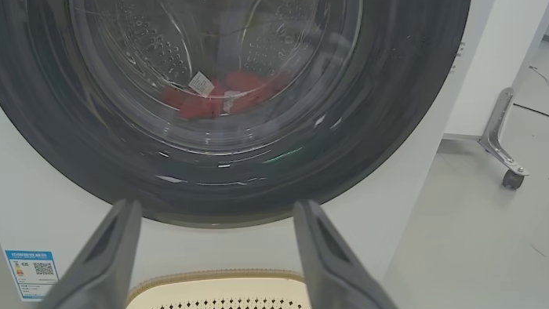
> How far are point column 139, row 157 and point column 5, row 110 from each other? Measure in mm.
Approx. 149 mm
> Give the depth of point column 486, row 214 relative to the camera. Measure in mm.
Approx. 975 mm
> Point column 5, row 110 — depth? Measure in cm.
Approx. 36.7 cm
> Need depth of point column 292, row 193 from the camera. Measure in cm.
Approx. 45.5 cm
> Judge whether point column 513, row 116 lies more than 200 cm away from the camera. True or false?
False
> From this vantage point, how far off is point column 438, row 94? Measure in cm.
Approx. 46.3 cm
